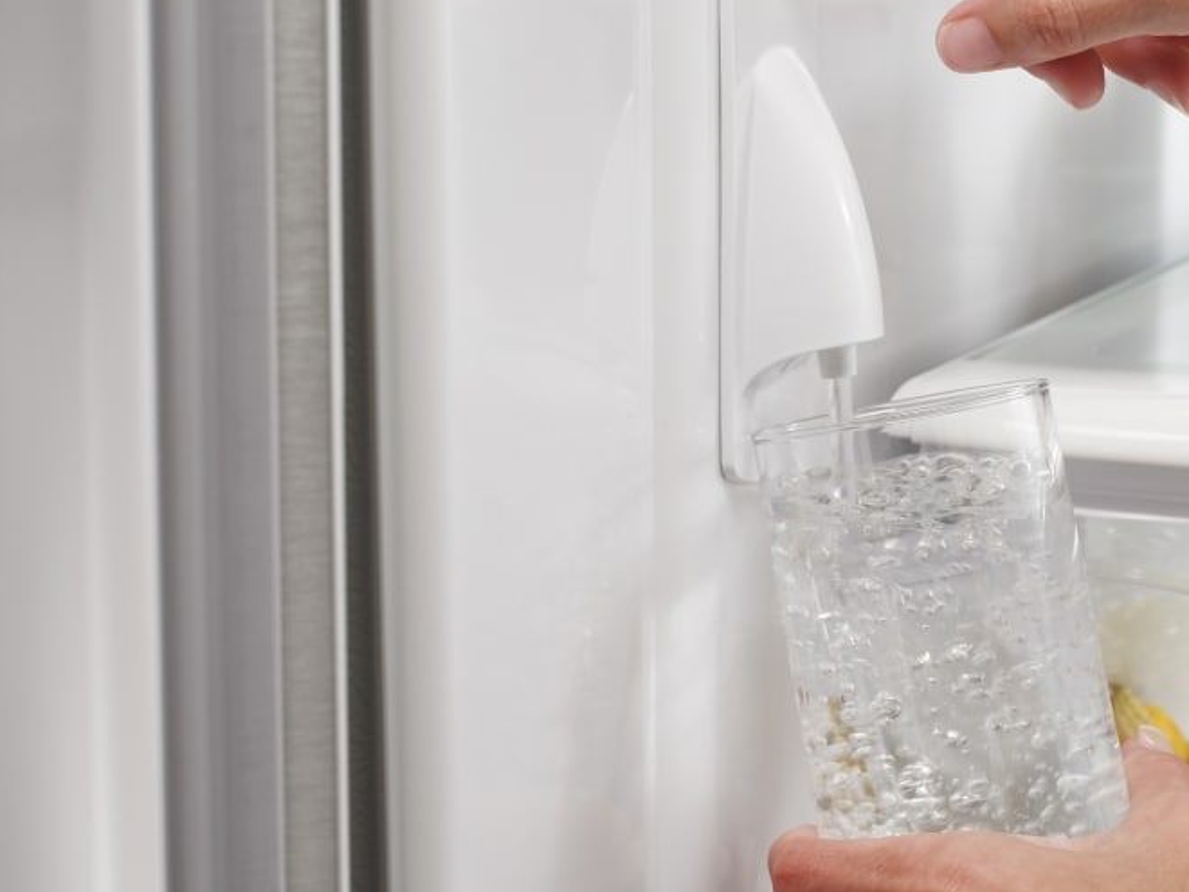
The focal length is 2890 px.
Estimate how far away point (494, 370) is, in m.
0.667
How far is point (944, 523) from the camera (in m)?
0.706
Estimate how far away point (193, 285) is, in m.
0.640
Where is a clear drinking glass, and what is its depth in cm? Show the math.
Pixel: (943, 618)
Endpoints: (885, 406), (997, 828)
Apparent size = √((997 - 885)² + (828 - 406)²) = 437 px
Physical size ≈ 10.8 cm
Depth = focal length × physical size / apparent size = 2890 × 10.8 / 437 = 71.4 cm
